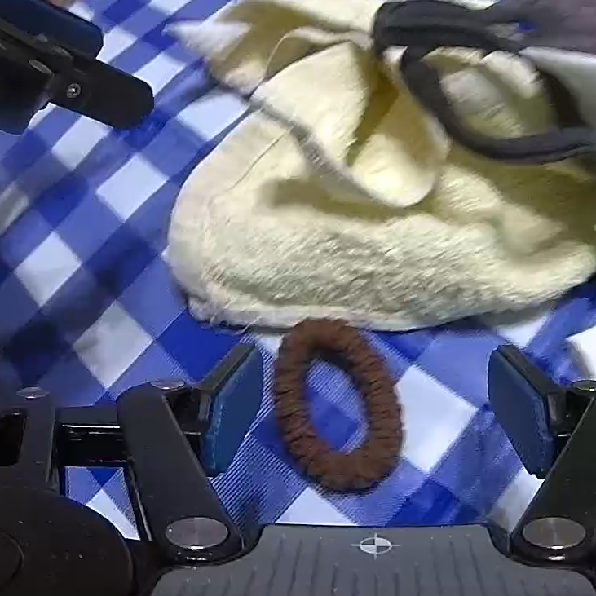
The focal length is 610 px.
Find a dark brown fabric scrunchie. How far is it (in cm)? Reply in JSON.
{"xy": [350, 473], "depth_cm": 17.7}
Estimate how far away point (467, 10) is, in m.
0.225
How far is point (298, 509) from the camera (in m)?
0.180
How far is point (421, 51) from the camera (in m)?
0.193
